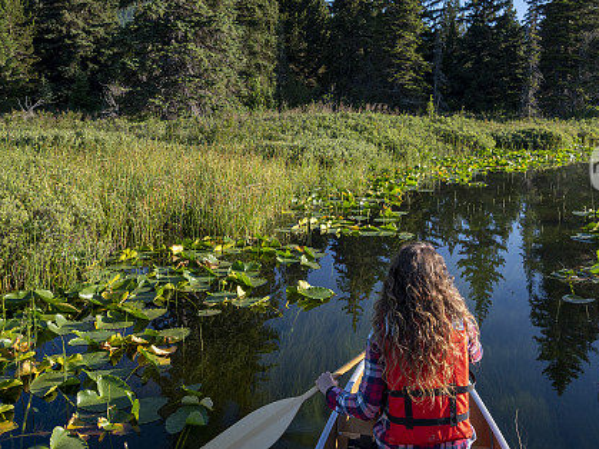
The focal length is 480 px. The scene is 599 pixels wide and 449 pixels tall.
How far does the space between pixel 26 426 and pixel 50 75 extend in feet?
108

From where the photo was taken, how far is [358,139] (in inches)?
546

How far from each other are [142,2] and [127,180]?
13613mm

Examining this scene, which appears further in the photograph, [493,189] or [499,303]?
[493,189]

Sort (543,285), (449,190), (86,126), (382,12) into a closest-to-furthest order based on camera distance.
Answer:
(543,285) < (449,190) < (86,126) < (382,12)

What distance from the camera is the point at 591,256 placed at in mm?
6420

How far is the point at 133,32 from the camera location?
1741cm

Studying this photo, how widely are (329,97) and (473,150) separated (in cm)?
1232

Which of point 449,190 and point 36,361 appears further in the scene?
point 449,190

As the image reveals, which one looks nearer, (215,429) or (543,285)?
(215,429)

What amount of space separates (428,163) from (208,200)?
896 cm

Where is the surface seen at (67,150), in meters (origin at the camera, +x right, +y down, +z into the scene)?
(-4.05, -1.35, 8.72)

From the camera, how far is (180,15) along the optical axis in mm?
17366

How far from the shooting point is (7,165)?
6670mm

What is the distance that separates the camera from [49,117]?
15.3 metres

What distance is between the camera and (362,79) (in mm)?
32192

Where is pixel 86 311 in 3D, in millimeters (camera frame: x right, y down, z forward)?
(-1925, 755, 4690)

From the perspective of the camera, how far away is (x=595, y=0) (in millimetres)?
26174

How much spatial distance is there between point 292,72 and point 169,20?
1936 centimetres

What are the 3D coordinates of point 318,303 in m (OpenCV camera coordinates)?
(0.22, 0.81, 5.23)

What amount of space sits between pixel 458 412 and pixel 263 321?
2647mm

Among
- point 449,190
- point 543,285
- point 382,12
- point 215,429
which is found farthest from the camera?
point 382,12

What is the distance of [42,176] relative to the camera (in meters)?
6.31
